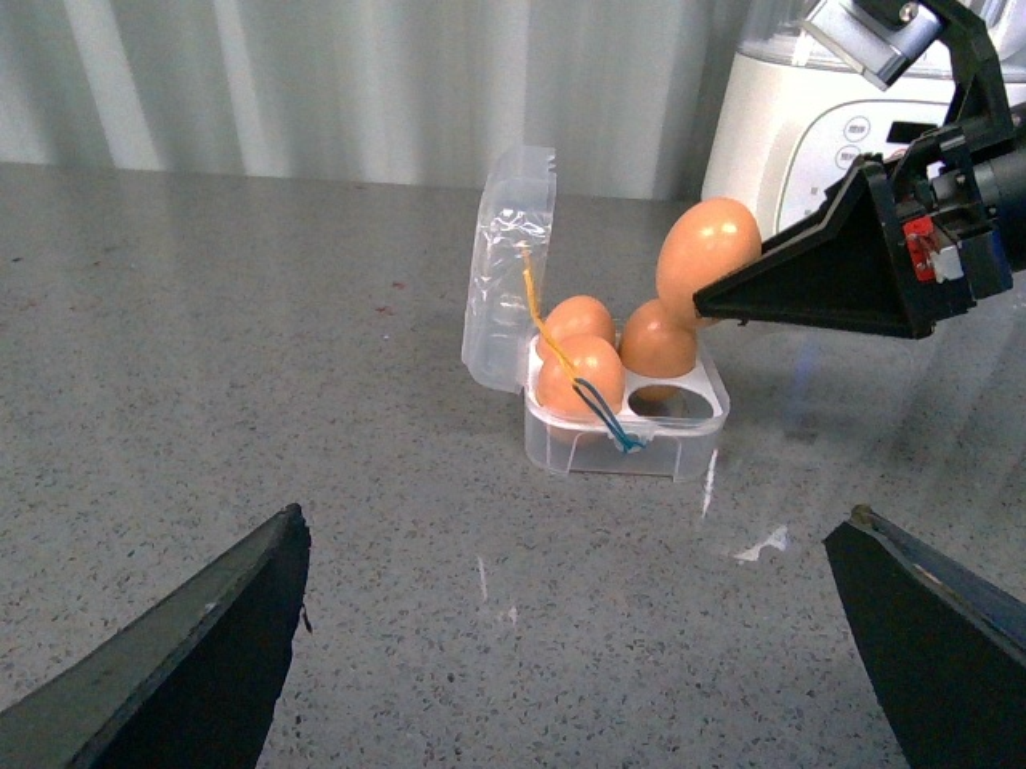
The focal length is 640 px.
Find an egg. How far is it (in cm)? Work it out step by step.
Location: (714, 239)
Edges: (667, 306), (743, 205)
Apparent size = sqrt((743 - 667)**2 + (306 - 205)**2) = 126 px
Physical size ~ 5.4 cm
Depth = focal length * physical size / apparent size = 640 * 5.4 / 126 = 27.4 cm
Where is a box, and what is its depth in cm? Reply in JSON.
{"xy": [678, 431], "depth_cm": 29.9}
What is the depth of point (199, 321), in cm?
43.7
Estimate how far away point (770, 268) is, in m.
0.25
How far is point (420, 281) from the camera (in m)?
0.51
